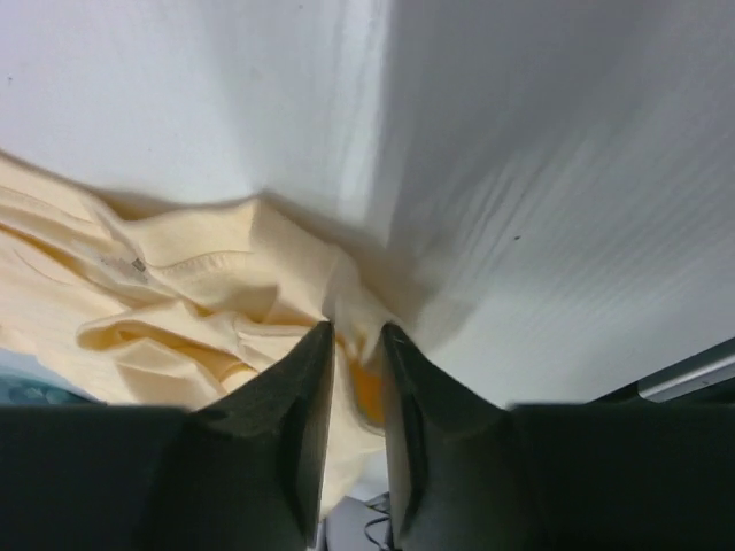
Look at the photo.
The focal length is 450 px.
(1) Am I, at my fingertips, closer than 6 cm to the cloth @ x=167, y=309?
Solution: No
